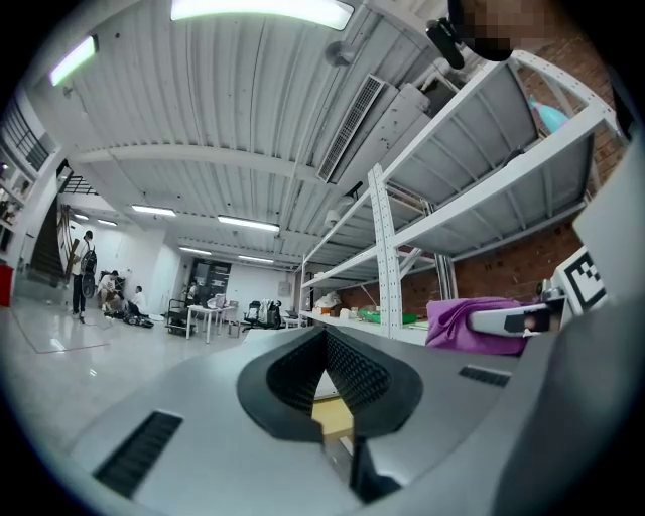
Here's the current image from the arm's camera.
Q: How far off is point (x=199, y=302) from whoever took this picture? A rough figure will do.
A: 301 cm.
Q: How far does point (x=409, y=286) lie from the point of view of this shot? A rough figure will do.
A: 127 cm.
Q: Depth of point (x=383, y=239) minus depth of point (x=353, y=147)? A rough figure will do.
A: -67 cm.
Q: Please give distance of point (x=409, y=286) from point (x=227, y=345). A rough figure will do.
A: 390 cm.
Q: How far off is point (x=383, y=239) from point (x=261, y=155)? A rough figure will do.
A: 193 cm.
